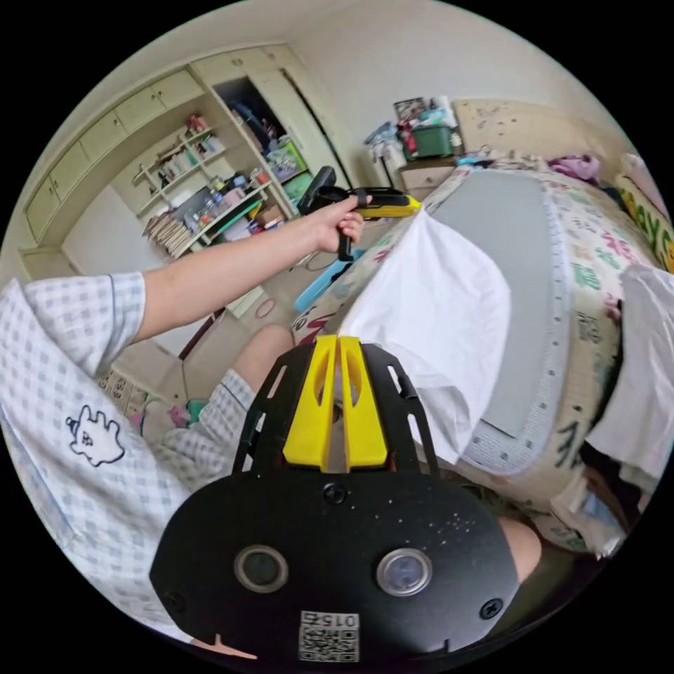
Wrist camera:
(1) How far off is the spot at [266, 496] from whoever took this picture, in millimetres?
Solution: 42 mm.
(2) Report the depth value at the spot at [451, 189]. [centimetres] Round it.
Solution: 80 cm.
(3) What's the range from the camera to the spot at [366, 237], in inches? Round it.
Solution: 74 in.
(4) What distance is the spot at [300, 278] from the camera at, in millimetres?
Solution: 2030 mm.
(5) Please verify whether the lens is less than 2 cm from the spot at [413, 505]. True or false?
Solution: False.
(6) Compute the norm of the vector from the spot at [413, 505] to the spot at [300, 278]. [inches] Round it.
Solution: 85 in.
